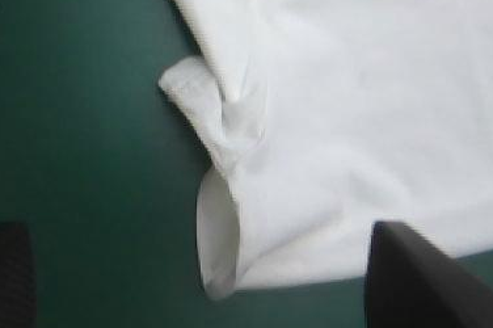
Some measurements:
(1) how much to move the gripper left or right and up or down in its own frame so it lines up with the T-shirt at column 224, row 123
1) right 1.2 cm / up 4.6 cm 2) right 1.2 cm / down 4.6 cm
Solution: 2
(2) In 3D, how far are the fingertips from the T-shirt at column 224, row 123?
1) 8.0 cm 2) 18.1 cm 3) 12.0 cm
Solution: 2
